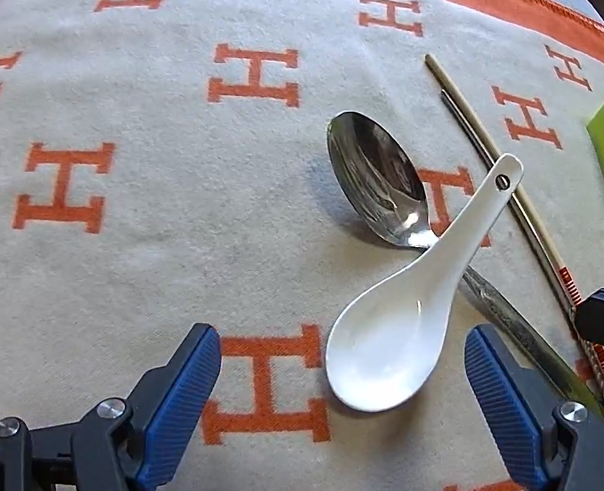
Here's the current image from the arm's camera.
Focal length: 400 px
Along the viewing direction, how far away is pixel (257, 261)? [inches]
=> Approximately 6.1 in.
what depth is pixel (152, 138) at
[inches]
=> Approximately 6.6 in.
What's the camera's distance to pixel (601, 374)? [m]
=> Approximately 0.152 m.
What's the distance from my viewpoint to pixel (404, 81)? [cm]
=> Approximately 20.8 cm.
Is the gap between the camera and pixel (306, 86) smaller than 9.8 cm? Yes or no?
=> No.
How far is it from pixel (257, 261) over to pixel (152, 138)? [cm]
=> Approximately 7.6 cm.
